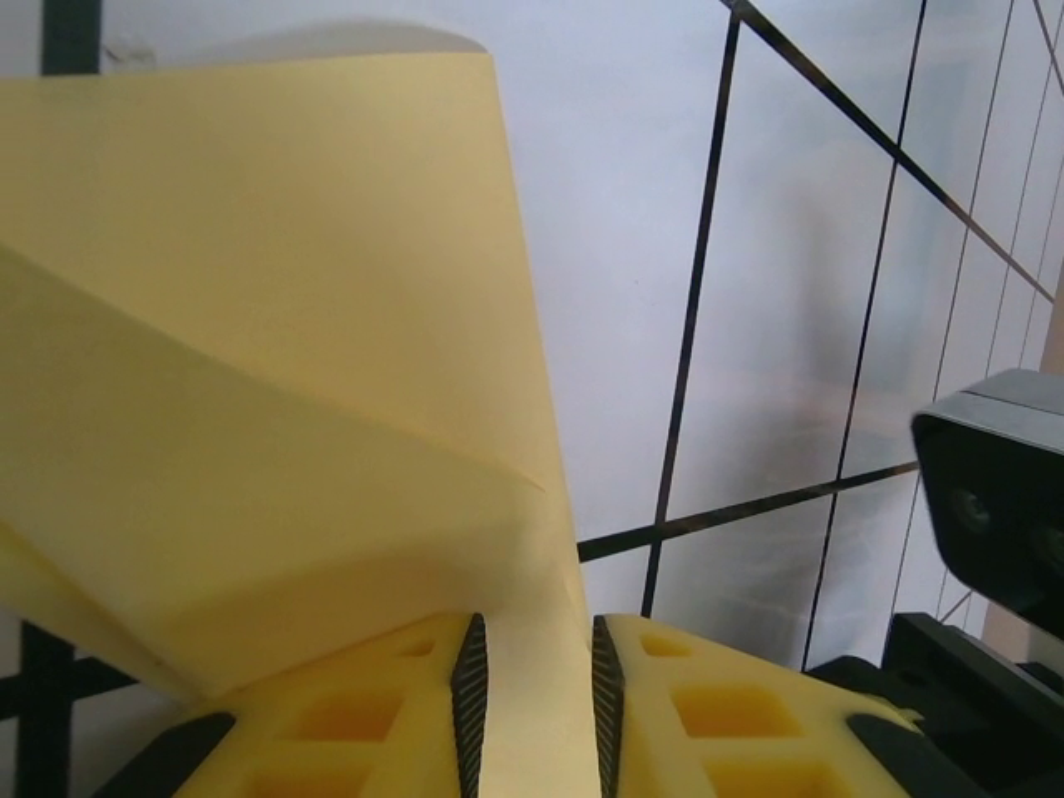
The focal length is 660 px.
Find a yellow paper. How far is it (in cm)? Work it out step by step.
Pixel: (278, 449)
Opposite edges: (260, 65), (297, 662)
Size in the image = √((297 - 260)² + (662 - 65)²) = 598 px
Real size ≈ 6.3 cm
Depth = focal length · real size / size in the image = 660 · 6.3 / 598 = 7.0 cm
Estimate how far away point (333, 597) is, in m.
0.076
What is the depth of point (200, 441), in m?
0.063
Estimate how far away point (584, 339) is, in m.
0.104
